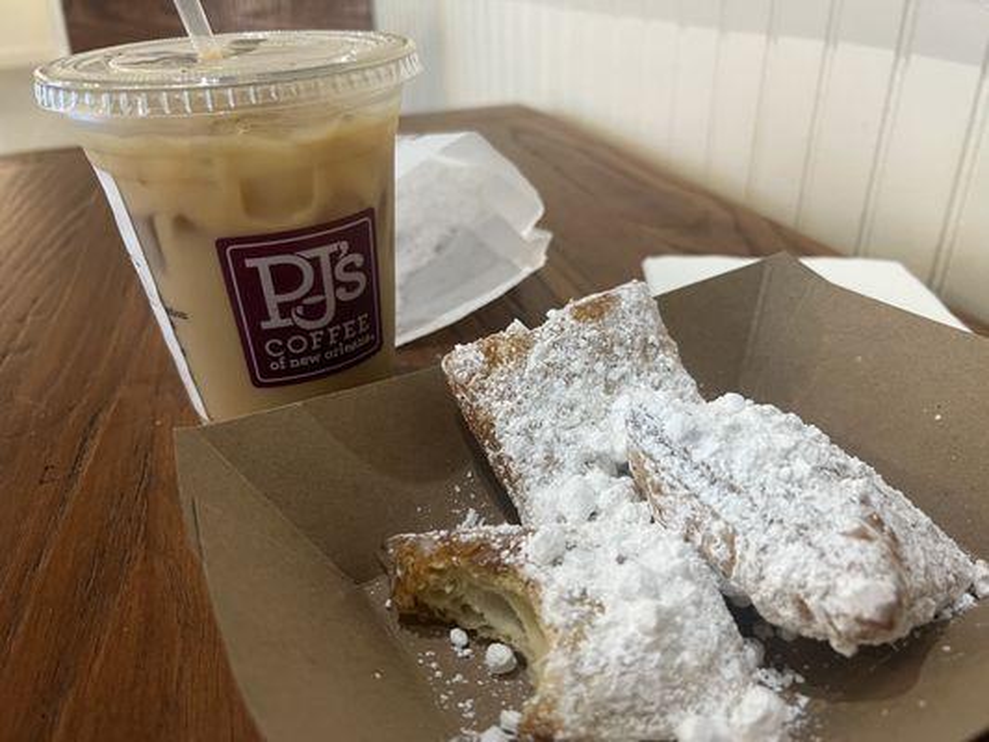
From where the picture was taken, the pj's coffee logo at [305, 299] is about 0.346 meters away.
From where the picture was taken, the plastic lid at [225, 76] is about 0.320 meters away.
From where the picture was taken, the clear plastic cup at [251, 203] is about 0.334 meters away.
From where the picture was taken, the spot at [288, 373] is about 0.357 meters away.
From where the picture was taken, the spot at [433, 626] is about 0.315 meters away.
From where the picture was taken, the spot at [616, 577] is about 0.294 meters away.
